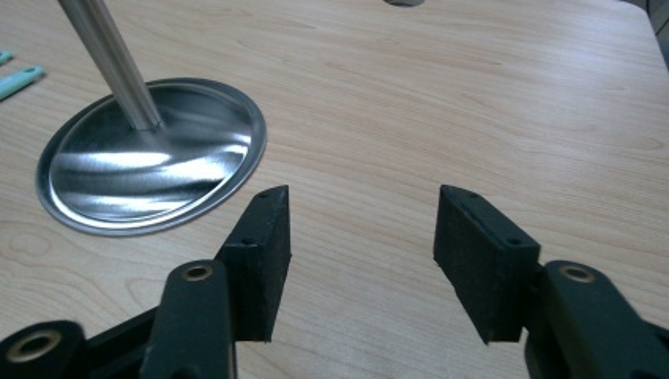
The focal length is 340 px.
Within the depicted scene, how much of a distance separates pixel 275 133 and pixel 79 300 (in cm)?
14.7

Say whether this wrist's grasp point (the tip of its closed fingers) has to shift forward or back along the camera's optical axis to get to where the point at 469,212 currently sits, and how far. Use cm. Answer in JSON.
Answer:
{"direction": "back", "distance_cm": 2.7}

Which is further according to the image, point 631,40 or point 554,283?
point 631,40

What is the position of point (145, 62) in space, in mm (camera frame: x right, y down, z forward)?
(-164, -111, 297)

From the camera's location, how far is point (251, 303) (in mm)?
74

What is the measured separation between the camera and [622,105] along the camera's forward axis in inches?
10.45

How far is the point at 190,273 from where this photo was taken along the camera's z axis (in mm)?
68

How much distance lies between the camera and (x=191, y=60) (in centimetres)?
29.9

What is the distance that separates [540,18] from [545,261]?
0.292m

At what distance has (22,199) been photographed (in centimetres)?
20.6

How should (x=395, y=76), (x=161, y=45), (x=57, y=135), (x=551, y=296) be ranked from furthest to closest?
(x=161, y=45) > (x=395, y=76) > (x=57, y=135) > (x=551, y=296)

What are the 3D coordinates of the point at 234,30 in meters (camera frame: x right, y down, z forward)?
(-0.096, -0.154, 0.331)

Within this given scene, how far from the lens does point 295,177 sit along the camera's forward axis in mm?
218

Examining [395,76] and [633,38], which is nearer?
[395,76]

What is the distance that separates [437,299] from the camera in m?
0.170

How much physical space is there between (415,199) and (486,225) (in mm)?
130

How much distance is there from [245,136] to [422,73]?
15.8 centimetres

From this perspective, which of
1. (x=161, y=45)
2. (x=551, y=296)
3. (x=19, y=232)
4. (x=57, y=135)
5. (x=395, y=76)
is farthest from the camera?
(x=161, y=45)

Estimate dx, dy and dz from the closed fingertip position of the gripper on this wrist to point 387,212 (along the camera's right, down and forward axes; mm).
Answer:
(23, 7, 90)

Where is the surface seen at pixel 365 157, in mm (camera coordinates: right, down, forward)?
(21, -21, 229)

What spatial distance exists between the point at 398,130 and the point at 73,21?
195mm

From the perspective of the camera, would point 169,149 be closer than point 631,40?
Yes

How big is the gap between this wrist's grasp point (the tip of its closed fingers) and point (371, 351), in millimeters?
80

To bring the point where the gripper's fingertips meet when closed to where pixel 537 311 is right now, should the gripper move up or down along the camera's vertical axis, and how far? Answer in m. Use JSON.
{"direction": "down", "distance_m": 0.018}

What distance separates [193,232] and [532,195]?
20.4 centimetres

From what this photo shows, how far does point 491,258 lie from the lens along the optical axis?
0.074 meters

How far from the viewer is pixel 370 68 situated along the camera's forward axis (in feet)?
0.961
